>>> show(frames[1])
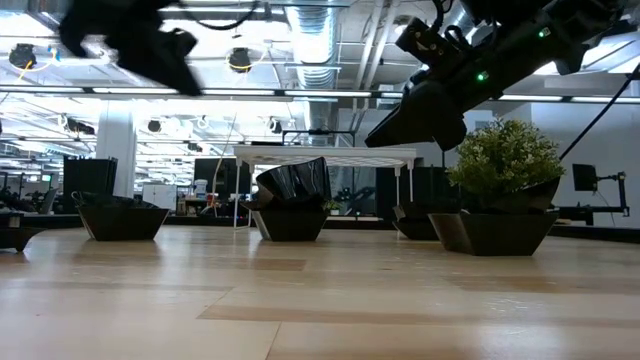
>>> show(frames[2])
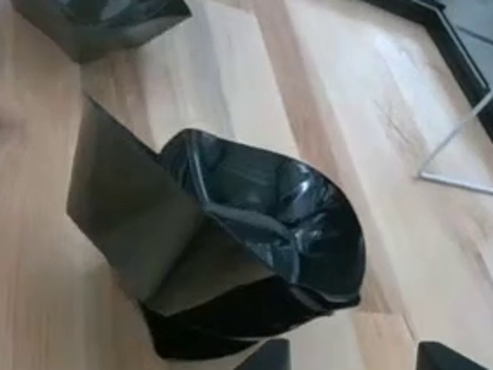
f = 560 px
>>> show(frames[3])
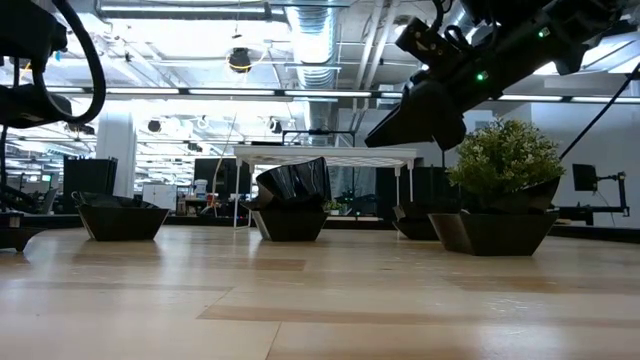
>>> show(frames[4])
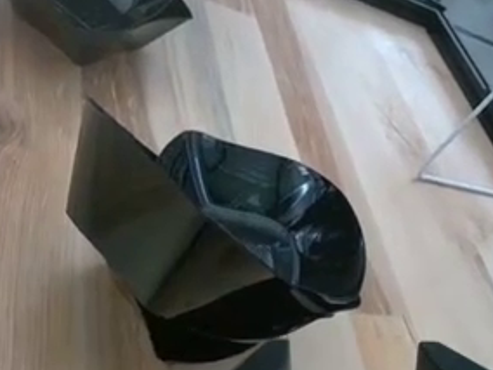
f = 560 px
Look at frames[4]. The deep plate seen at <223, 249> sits 16.2 centimetres from the camera.
